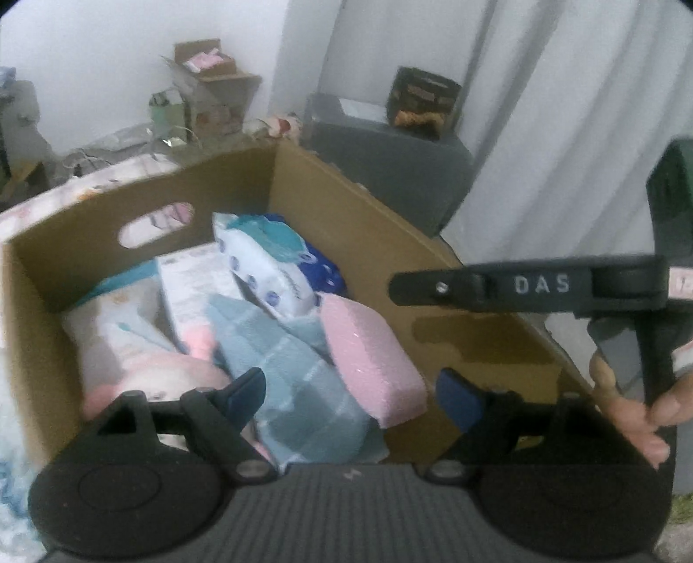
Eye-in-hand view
- am i right that the blue towel at pixel (300,384) is further from camera than the cardboard box at pixel (348,203)
= no
- am i right that the pink sponge at pixel (370,357) is further from camera than the spot at pixel (197,128)
= no
- am i right that the spot at pixel (159,212) is further from camera than the spot at pixel (119,330)
= yes
- am i right that the spot at pixel (526,92) is further from camera than the spot at pixel (348,282)
= yes
